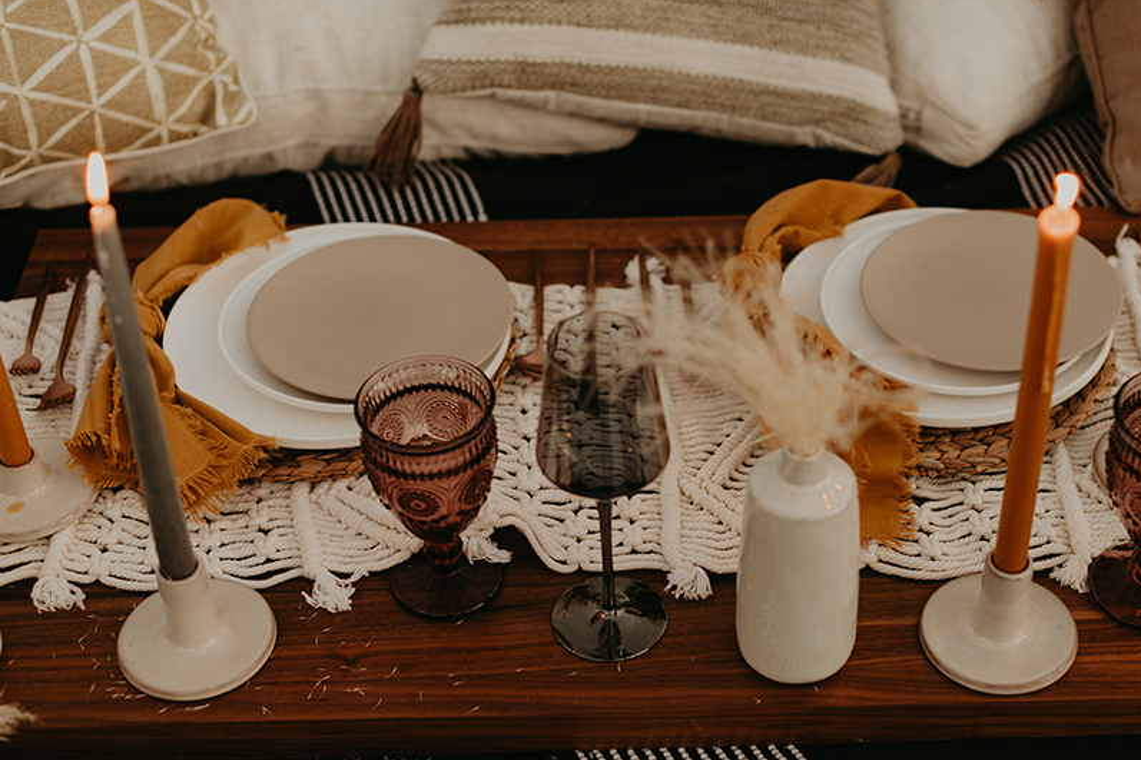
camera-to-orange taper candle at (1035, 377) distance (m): 1.05
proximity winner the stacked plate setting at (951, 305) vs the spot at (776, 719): spot at (776, 719)
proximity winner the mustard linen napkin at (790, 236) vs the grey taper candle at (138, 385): grey taper candle
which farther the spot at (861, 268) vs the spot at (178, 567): spot at (861, 268)
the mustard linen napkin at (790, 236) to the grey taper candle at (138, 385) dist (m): 0.59
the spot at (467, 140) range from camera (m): 1.85
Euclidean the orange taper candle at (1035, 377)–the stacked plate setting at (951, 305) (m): 0.33
